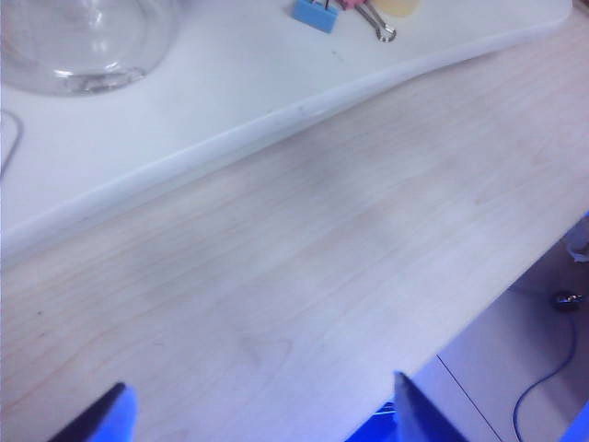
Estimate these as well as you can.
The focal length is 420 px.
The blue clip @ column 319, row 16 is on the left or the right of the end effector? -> right
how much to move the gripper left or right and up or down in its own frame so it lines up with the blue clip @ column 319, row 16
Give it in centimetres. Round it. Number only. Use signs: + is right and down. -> 2, -7
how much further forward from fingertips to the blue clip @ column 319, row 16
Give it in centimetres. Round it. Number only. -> 22
